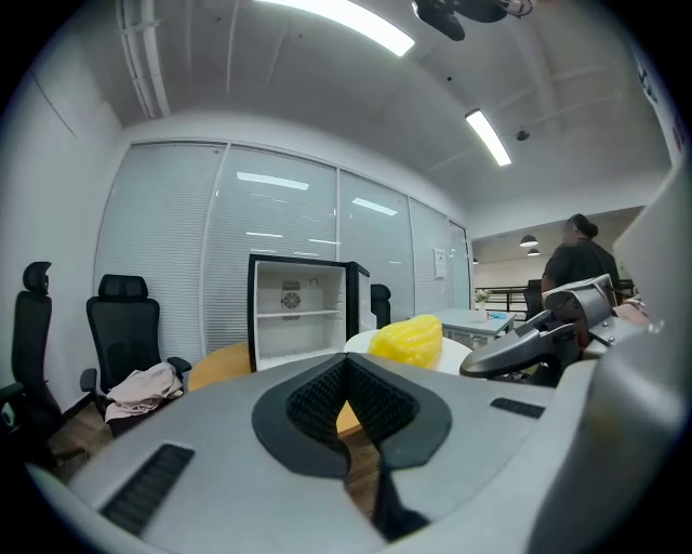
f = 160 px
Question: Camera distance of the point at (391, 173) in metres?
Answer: about 1.92 m

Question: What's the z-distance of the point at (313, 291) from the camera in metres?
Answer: about 0.84 m

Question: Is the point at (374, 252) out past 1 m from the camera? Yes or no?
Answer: yes

